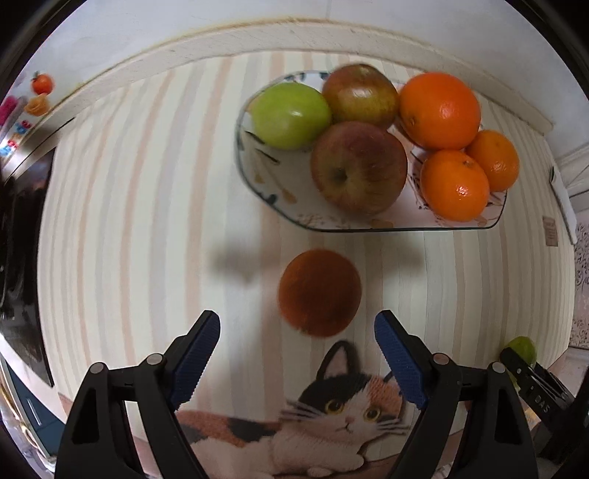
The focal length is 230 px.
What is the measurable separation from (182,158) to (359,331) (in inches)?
8.56

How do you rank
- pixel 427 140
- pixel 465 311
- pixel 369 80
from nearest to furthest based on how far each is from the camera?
pixel 369 80 → pixel 427 140 → pixel 465 311

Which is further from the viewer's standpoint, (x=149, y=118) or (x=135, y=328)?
(x=149, y=118)

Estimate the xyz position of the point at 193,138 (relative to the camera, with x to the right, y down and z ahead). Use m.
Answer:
(-0.099, -0.108, 0.183)

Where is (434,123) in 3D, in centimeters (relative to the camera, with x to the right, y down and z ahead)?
(10.7, -9.7, 13.0)

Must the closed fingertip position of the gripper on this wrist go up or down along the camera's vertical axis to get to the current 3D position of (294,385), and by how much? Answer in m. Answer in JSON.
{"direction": "down", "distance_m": 0.076}

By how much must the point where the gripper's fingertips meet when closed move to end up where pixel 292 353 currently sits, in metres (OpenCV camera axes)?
(-0.002, 0.046, 0.033)

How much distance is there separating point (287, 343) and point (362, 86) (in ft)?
0.654

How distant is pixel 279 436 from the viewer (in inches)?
6.01

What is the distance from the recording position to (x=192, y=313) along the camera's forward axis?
0.166m

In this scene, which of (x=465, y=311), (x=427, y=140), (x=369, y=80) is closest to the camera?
(x=369, y=80)

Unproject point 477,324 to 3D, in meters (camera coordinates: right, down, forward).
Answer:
(0.187, 0.077, 0.167)

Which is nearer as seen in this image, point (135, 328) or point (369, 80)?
point (369, 80)

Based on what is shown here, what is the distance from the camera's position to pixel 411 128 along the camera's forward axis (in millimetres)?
150

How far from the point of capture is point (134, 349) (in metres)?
0.159

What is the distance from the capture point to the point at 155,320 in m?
0.164

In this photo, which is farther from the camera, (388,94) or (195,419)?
(195,419)

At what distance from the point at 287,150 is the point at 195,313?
153mm

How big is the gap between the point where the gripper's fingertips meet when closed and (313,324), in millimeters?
15

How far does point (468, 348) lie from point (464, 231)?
12.1 cm

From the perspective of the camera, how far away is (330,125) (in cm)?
13.8

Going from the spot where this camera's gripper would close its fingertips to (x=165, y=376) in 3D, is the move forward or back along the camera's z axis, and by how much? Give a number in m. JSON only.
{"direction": "back", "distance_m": 0.070}

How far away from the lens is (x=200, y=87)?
0.629 feet

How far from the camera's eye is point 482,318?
0.168 metres

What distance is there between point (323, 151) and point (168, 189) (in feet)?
0.468

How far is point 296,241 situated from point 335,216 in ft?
0.119

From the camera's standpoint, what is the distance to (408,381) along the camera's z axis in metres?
0.068
